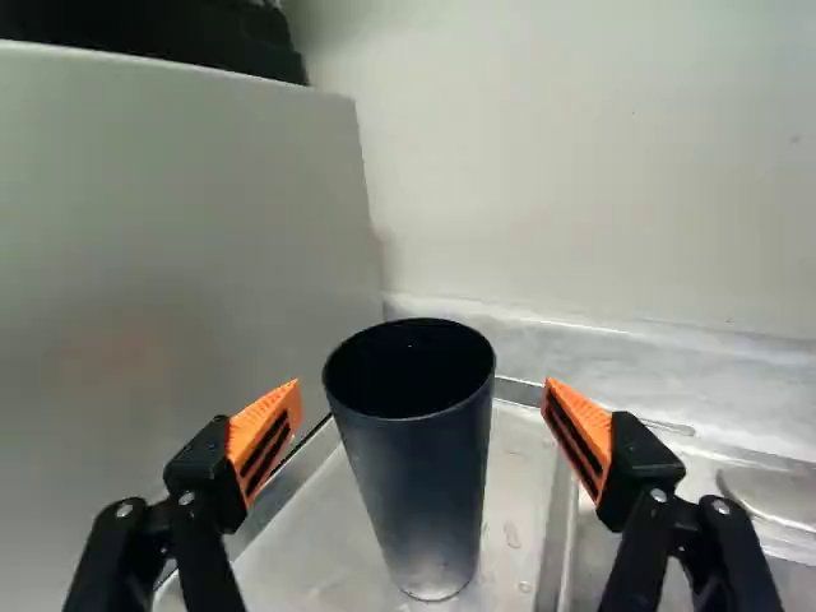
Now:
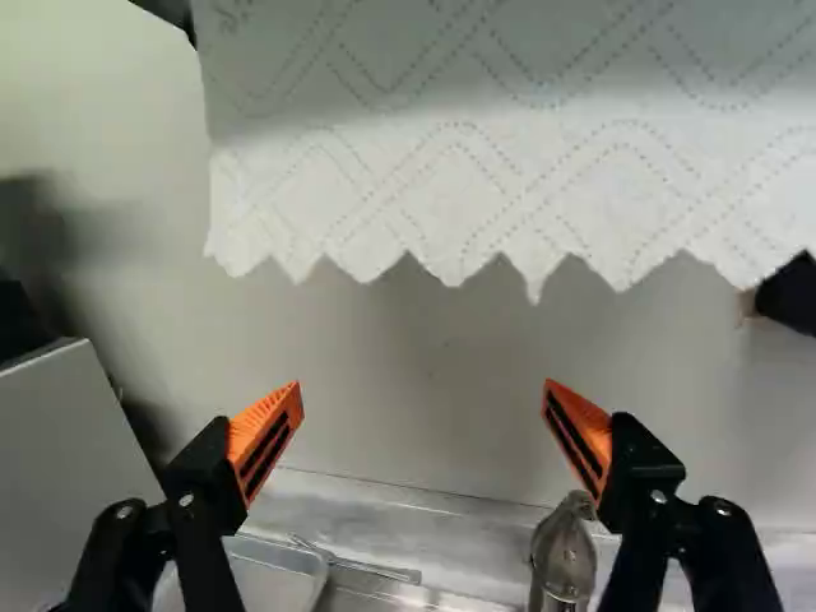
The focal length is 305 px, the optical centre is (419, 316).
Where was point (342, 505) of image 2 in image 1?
[594, 338]
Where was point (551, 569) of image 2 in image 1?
out of view
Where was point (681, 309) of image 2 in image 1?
out of view
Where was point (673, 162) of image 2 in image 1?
out of view
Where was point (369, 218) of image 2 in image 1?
out of view
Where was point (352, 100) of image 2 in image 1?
out of view
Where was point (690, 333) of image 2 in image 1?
out of view
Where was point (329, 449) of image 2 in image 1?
[581, 273]
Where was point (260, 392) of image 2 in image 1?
[508, 196]
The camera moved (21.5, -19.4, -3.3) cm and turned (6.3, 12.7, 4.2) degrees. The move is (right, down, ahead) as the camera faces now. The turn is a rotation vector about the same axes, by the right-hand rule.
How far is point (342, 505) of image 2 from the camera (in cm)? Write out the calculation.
In image 1: (594, 338)
Lens distortion: small
With the camera's turn undone = (594, 338) rotated by (-6.3, -12.7, -4.2) degrees = (517, 359)
Shift in x = 517 - 342 = 175 px
Pixels from centre = 517 - 419 = 98 px
Depth = (focal length * move right - pixels from centre * move ahead) / shift = (305 * 21.5 - 98 * (-3.3)) / 175 = (6557.5 - (-323.4)) / 175 = 6880.9 / 175 = 39.3 cm
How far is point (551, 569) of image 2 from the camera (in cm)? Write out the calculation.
In image 1: out of view, so can't triangulate
Depth by eye ~ 22.2 cm
